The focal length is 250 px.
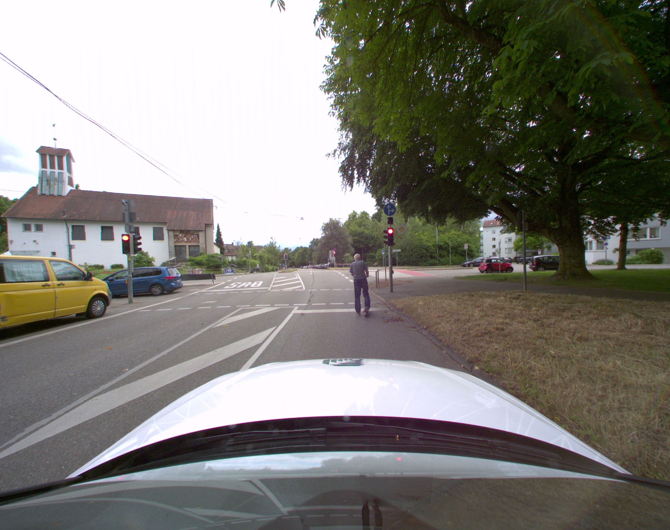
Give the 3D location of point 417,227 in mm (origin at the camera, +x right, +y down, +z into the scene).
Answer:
(12750, -5857, 41351)

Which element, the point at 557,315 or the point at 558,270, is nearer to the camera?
the point at 557,315

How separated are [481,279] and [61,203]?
190 feet

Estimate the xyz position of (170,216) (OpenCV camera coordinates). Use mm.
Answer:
(-29119, -7947, 43239)

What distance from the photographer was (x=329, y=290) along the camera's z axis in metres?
14.1

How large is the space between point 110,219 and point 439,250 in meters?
52.9

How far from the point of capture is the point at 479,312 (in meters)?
5.59

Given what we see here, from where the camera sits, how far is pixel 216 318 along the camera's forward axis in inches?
284

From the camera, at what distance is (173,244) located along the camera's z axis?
41.1 m

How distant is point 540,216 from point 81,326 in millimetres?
21162

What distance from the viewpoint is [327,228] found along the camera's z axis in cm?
5272

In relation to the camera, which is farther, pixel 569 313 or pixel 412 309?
pixel 412 309

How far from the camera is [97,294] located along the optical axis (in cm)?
802

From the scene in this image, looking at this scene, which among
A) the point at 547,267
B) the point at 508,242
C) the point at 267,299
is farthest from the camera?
the point at 508,242

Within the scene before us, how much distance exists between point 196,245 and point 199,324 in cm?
4264

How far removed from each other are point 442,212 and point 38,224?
5341 cm

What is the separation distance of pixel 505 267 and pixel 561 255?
13722 mm

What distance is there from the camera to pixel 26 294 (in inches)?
237

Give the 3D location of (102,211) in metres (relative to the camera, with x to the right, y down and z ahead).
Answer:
(-37.65, -8.16, 39.77)

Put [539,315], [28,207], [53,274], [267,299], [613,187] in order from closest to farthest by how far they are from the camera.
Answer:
[539,315], [53,274], [267,299], [613,187], [28,207]

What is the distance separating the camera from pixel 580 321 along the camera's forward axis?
441 cm

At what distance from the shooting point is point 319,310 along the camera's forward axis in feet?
26.8
